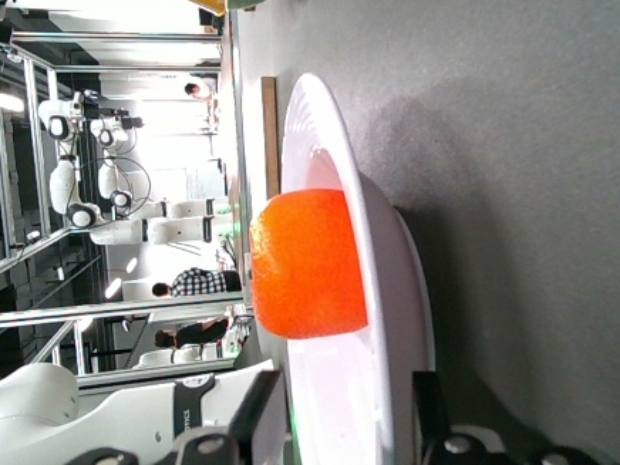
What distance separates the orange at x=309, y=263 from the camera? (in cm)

About 21.0cm

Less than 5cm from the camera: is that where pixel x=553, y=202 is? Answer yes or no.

No

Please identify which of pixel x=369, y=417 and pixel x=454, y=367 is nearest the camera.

Pixel x=454, y=367

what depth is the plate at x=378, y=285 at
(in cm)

About 14.0cm

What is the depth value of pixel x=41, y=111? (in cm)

About 253.3cm

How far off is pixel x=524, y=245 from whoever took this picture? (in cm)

About 13.3cm

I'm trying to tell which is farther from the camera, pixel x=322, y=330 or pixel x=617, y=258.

Pixel x=322, y=330

